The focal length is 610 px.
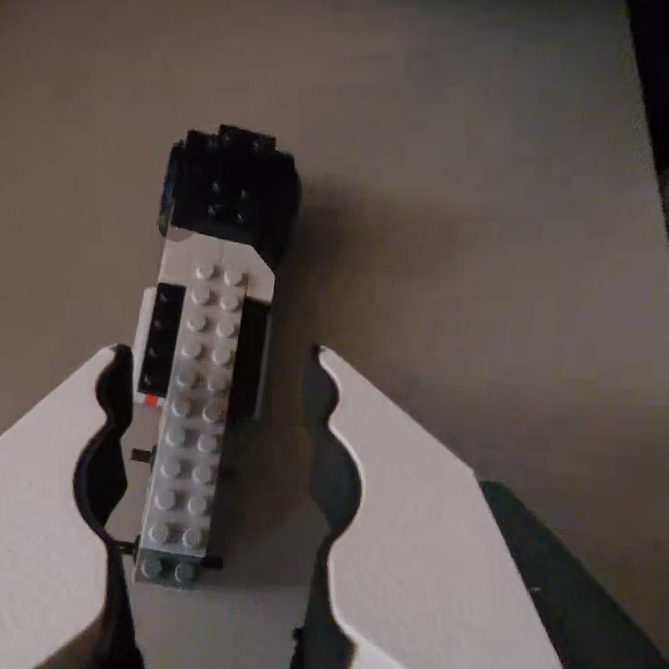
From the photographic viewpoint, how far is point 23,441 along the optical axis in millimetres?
92

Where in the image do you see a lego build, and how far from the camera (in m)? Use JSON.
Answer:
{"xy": [201, 400], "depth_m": 0.153}

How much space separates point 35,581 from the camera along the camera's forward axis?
0.068 m

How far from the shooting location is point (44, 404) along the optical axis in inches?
4.02

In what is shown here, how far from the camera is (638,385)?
0.232m

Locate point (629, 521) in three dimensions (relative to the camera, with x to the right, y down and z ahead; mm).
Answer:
(90, 62, 209)

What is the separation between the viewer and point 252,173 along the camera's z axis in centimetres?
17.8

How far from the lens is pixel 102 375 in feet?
0.370

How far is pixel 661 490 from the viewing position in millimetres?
218

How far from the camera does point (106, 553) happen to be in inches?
2.89
